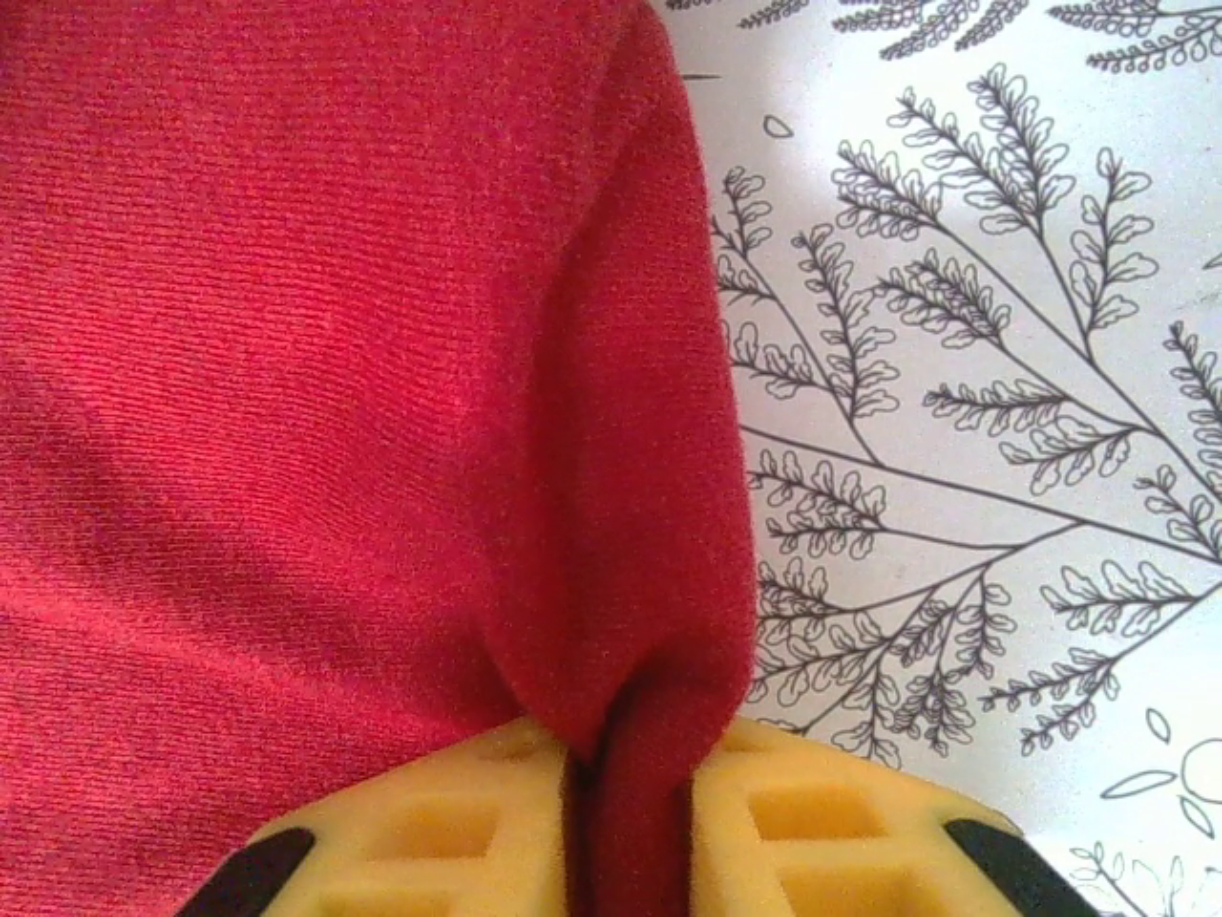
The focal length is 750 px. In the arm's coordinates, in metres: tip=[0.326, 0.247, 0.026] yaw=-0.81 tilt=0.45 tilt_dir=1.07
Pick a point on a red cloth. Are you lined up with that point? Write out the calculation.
Red cloth: at (371, 463)
Spot straight below the gripper: (626, 742)
Error right in the image ≈ -0.034 m
Error up in the image ≈ 0.035 m
Image right, in the arm's axes = (cos(yaw), sin(yaw)) = (cos(-0.81), sin(-0.81)) = (0.689, -0.724)
Image up, in the arm's axes = (-sin(yaw), cos(yaw)) = (0.724, 0.689)
Move = error right × image right + error up × image up = -0.034 × (0.689, -0.724) + 0.035 × (0.724, 0.689) = (0.002, 0.049) m
Target = tip + move = (0.326, 0.247) + (0.002, 0.049) = (0.328, 0.296) m
Length of the move = √(0.002² + 0.049²) = 0.049 m
Lined up (within 0.02 m)? 0.049 ≥ 0.02, so no
